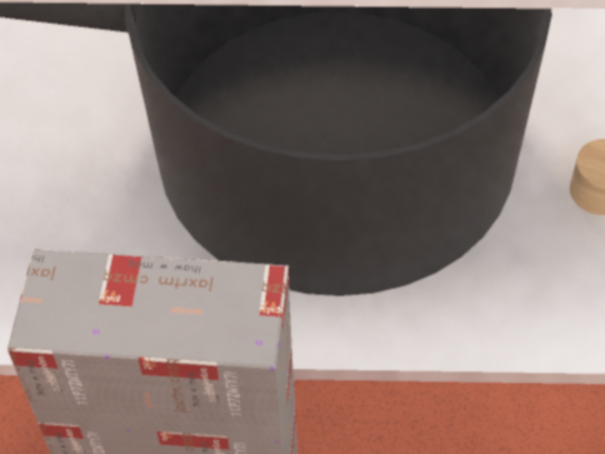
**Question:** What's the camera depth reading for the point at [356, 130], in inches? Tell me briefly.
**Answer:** Around 27.5 inches.

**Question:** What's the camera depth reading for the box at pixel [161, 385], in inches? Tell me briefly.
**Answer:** Around 17.5 inches.

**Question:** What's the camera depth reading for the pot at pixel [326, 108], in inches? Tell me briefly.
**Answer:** Around 27.8 inches.

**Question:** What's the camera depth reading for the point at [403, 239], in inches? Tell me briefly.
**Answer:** Around 23.9 inches.

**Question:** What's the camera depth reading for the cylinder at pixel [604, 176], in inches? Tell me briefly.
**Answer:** Around 25.7 inches.

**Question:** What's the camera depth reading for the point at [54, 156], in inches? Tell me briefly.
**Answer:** Around 27.4 inches.

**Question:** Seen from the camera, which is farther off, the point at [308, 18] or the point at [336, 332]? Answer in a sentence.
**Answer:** The point at [308, 18] lies farther out.

